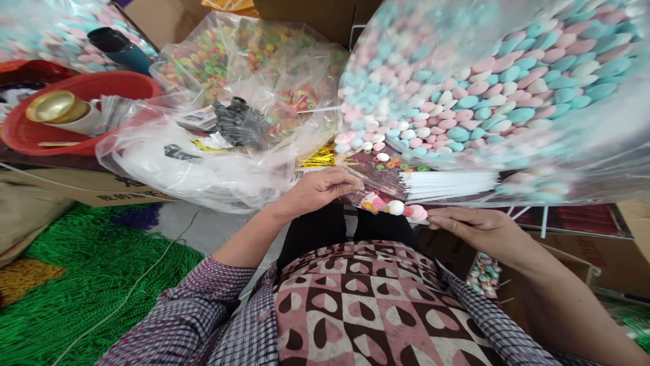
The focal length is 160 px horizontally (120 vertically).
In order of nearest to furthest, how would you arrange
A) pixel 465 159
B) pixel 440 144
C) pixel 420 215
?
pixel 420 215
pixel 465 159
pixel 440 144

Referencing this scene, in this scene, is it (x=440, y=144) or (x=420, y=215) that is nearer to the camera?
(x=420, y=215)

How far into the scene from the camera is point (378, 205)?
0.226 meters

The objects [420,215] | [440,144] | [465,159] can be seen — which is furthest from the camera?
[440,144]

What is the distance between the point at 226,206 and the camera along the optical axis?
12.59 inches

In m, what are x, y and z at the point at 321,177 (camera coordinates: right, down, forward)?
(-0.002, -0.009, 0.212)

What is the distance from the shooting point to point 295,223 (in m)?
0.419

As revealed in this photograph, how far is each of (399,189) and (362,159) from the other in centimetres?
11.3

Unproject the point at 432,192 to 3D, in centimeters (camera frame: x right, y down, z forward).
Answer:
(21.4, 2.4, 30.9)

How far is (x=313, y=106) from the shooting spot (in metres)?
0.355

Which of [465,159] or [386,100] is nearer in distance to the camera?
[465,159]

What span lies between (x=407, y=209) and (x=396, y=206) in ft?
0.055

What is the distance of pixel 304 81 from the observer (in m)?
0.288

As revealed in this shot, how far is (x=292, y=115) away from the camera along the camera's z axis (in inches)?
15.10

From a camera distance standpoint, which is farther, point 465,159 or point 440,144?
point 440,144

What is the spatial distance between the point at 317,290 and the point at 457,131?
0.389 m

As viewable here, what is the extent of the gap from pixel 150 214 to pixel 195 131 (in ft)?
3.647

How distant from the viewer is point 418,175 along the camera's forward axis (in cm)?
32.2

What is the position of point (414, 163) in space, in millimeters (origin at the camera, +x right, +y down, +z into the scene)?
(189, -54, 328)

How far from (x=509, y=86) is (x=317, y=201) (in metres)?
0.382

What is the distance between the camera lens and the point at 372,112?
1.057 feet

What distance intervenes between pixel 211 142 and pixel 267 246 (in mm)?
266

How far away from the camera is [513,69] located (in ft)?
0.785
